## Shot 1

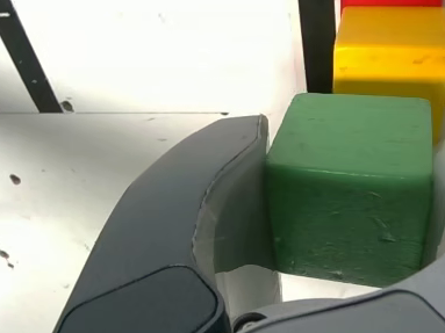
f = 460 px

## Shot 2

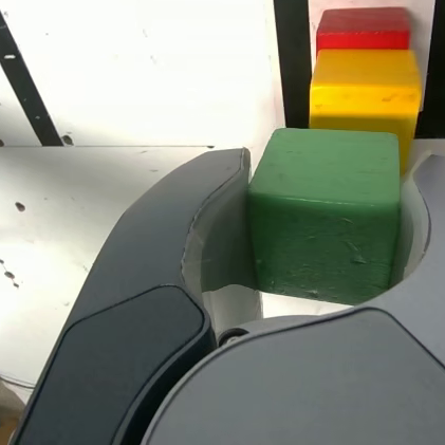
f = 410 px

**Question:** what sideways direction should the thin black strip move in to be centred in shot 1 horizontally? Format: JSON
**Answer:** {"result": "right"}

